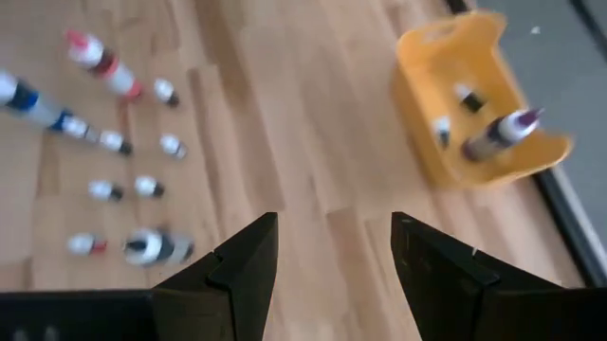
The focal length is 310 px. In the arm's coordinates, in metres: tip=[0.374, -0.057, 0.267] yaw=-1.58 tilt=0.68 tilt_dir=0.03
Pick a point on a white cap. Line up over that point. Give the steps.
White cap: at (9, 81)
Where the gripper would land: (324, 257)
Offset right in the picture ≈ -0.337 m
Offset up in the picture ≈ 0.176 m
Picture right, in the arm's axes = (cos(yaw), sin(yaw)) = (cos(-1.58), sin(-1.58)) = (-0.009, -1.000)
Picture up, in the arm's axes = (-sin(yaw), cos(yaw)) = (1.000, -0.009)
Move = offset right × picture right + offset up × picture up = -0.337 × (-0.009, -1.000) + 0.176 × (1.000, -0.009) = (0.179, 0.335) m
Target = tip + move = (0.374, -0.057) + (0.179, 0.335) = (0.553, 0.278) m
Length of the move = √(0.179² + 0.335²) = 0.380 m
Lined up already (within 0.02 m)? 0.380 ≥ 0.02, so no
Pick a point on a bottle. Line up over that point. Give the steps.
Bottle: at (510, 128)
Where the gripper would land: (324, 257)
Offset right in the picture ≈ 0.196 m
Offset up in the picture ≈ 0.127 m
Picture right, in the arm's axes = (cos(yaw), sin(yaw)) = (cos(-1.58), sin(-1.58)) = (-0.009, -1.000)
Picture up, in the arm's axes = (-sin(yaw), cos(yaw)) = (1.000, -0.009)
Move = offset right × picture right + offset up × picture up = 0.196 × (-0.009, -1.000) + 0.127 × (1.000, -0.009) = (0.125, -0.197) m
Target = tip + move = (0.374, -0.057) + (0.125, -0.197) = (0.499, -0.254) m
Length of the move = √(0.125² + (-0.197)²) = 0.233 m
Lined up already (within 0.02 m)? 0.233 ≥ 0.02, so no
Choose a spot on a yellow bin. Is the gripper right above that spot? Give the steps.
Yellow bin: at (448, 52)
Where the gripper would land: (324, 257)
Offset right in the picture ≈ 0.174 m
Offset up in the picture ≈ 0.273 m
Picture right, in the arm's axes = (cos(yaw), sin(yaw)) = (cos(-1.58), sin(-1.58)) = (-0.009, -1.000)
Picture up, in the arm's axes = (-sin(yaw), cos(yaw)) = (1.000, -0.009)
Move = offset right × picture right + offset up × picture up = 0.174 × (-0.009, -1.000) + 0.273 × (1.000, -0.009) = (0.271, -0.176) m
Target = tip + move = (0.374, -0.057) + (0.271, -0.176) = (0.645, -0.233) m
Length of the move = √(0.271² + (-0.176)²) = 0.323 m
Lined up (within 0.02 m)? 0.323 ≥ 0.02, so no
